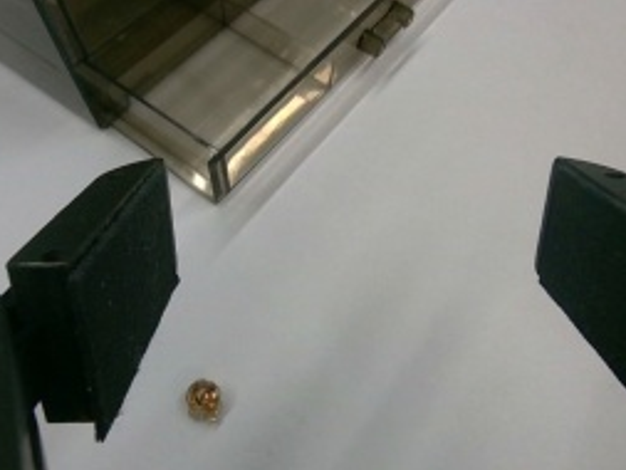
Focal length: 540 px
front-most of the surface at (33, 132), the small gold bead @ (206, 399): the small gold bead @ (206, 399)
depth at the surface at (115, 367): 8.0 centimeters
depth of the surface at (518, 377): 19.2 centimeters
